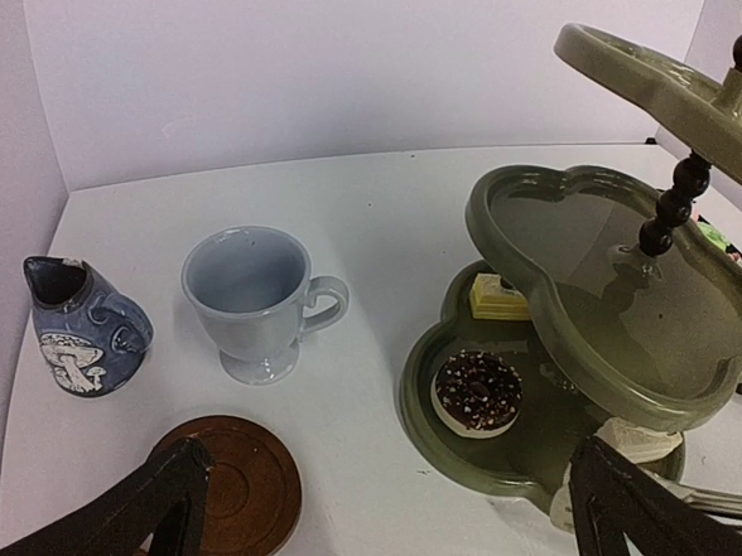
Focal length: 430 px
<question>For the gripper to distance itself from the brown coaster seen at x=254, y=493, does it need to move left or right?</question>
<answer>Right</answer>
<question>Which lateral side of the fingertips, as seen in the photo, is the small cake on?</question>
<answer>Right</answer>
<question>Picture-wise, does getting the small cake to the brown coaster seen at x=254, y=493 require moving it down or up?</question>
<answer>Down</answer>
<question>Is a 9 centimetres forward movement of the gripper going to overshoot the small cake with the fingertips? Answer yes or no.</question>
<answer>No</answer>
